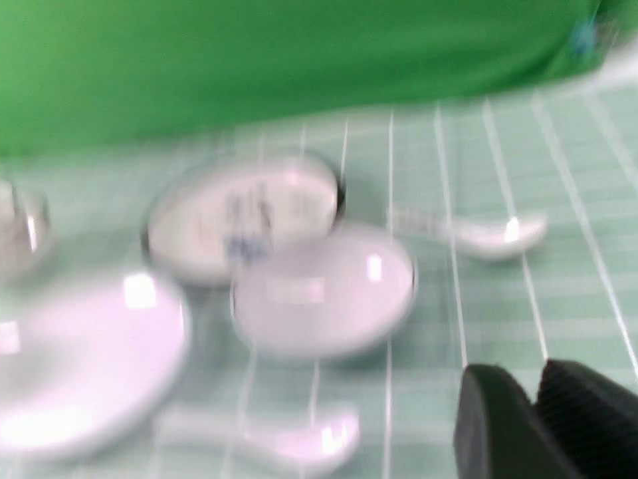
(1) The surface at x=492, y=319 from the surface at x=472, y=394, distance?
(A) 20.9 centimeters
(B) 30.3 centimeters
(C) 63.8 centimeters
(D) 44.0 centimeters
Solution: (B) 30.3 centimeters
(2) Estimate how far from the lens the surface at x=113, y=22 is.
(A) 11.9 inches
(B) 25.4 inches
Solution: (B) 25.4 inches
